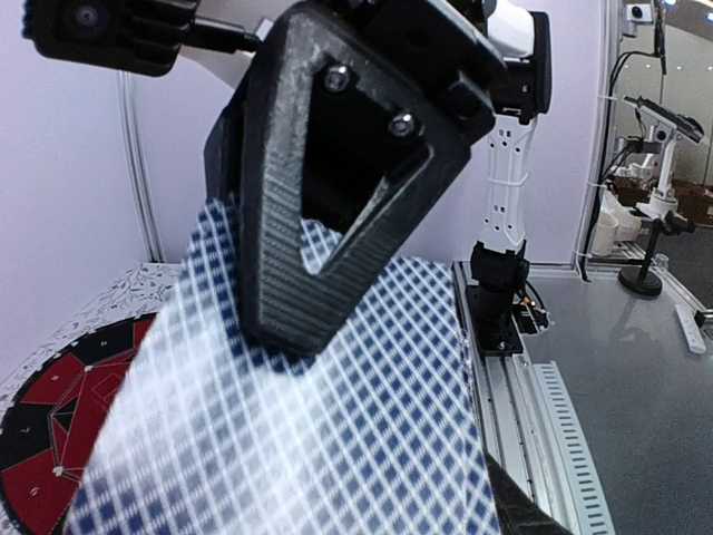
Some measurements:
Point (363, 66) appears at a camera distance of 3in.
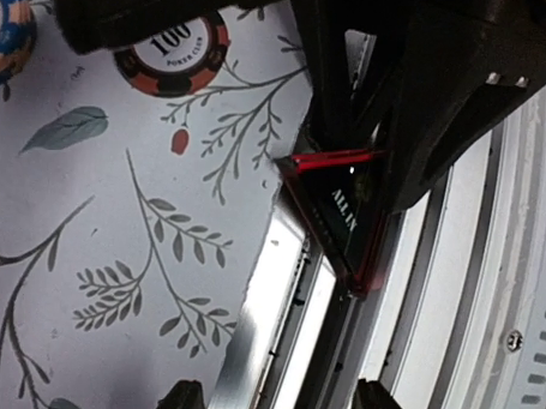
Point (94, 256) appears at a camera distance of 5in.
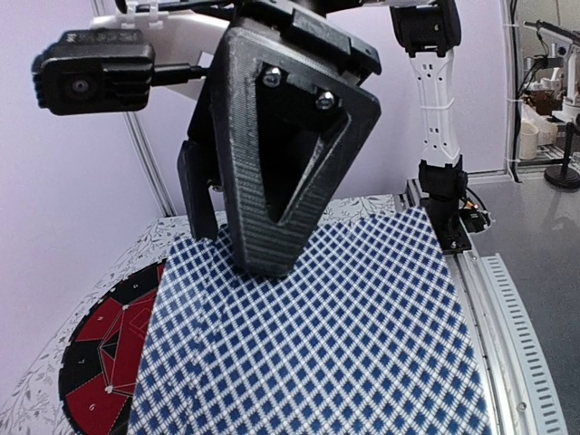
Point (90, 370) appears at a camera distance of 16in.
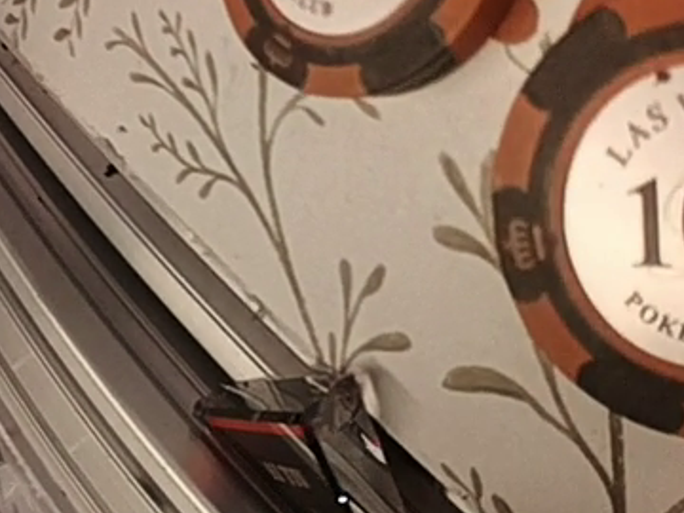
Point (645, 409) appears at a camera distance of 2in.
